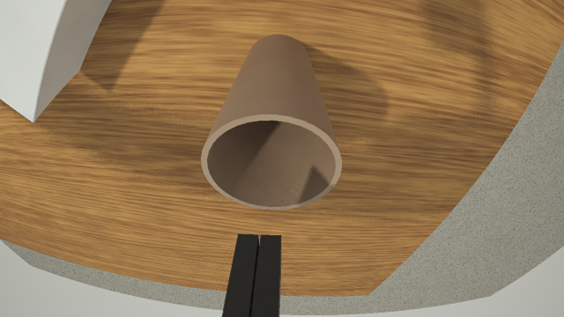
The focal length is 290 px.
Between the cup at (273, 148) and the box at (43, 48), what's the distance? Reply in plain English.

15.9 centimetres

Can you measure the surface at (401, 255) to the surface at (490, 205)? Reply in plain English.

Roughly 199.2 centimetres.

The surface at (224, 84) — depth? Reply in plain English.

Maybe 22.9 centimetres.

depth of the surface at (7, 142)
Reply in plain English.

It's about 27.8 centimetres away.

Tell me the distance between the camera and the box at (43, 48). Reply in plain English.

Maybe 11.9 centimetres.

distance from camera to the surface at (92, 21)? Reply in plain English.

Close to 16.1 centimetres.

What is the distance between the camera and the surface at (40, 191)? Reply in plain English.

36.0 centimetres.

